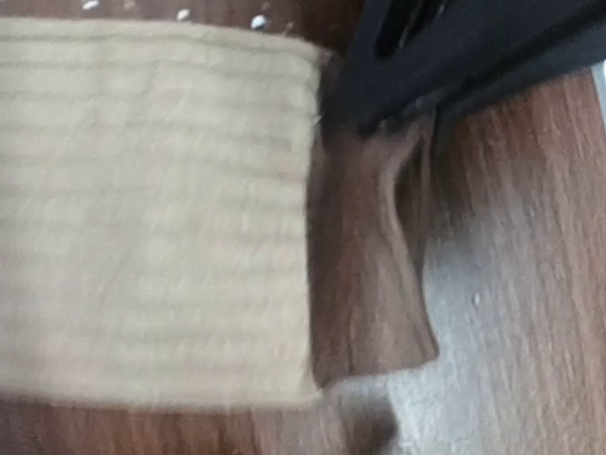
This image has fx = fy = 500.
From this vantage point, how far off is the surface at (2, 177)? Measure in centimeters. No need to be exact. Just the number.
10
In the actual world, the surface at (135, 3) is how far from the surface at (2, 3)? Measure in centimeters. No need to be exact. Just the number.
3
Report the depth value at the surface at (34, 374). Measure in centimeters. No need to be exact. Just the number.
9
How far off is the surface at (166, 9) from whoever took this picture? Measure in centimeters. No need to be exact. Just the number.
11
depth from camera for the surface at (596, 233)
Measure in centimeters. No need to be exact. Just the number.
13
what depth is the surface at (135, 3) at
Measure in centimeters. No need to be exact. Just the number.
10
Checking: how far is the surface at (603, 197) from the surface at (2, 177)? Measure in centimeters. No need to be exact. Just the number.
16
